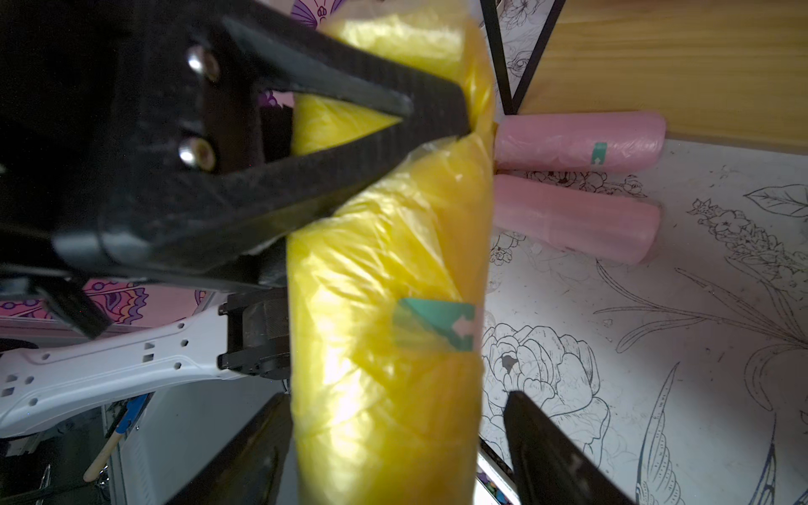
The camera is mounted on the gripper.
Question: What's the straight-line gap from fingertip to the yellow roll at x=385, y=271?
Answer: The fingertips are 5.2cm from the yellow roll at x=385, y=271.

